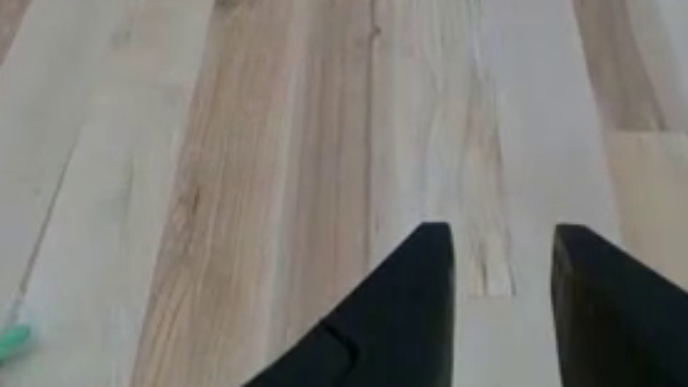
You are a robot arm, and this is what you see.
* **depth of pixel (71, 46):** 0.376m
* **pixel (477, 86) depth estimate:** 0.355m
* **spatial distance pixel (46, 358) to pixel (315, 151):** 0.123m
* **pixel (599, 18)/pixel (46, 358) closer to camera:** Pixel (46, 358)
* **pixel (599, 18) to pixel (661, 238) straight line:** 0.126m
